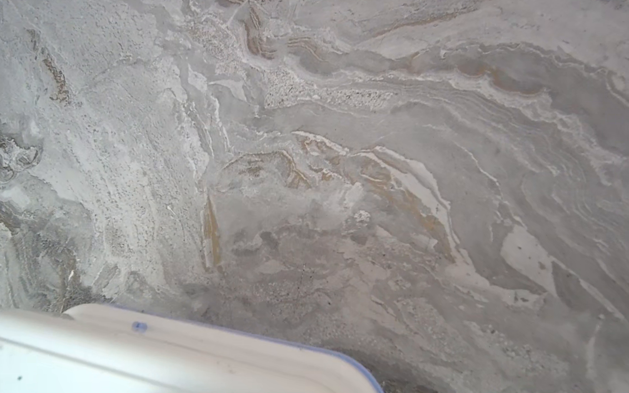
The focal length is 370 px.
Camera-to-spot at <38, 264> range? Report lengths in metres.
0.252 m
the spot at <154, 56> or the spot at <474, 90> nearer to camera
The spot at <474, 90>
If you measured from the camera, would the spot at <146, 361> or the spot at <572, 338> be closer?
The spot at <146, 361>
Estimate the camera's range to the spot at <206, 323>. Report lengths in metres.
0.225 m
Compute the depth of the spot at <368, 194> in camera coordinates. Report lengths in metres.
0.250 m
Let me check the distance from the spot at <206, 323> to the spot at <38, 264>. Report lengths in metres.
0.149 m
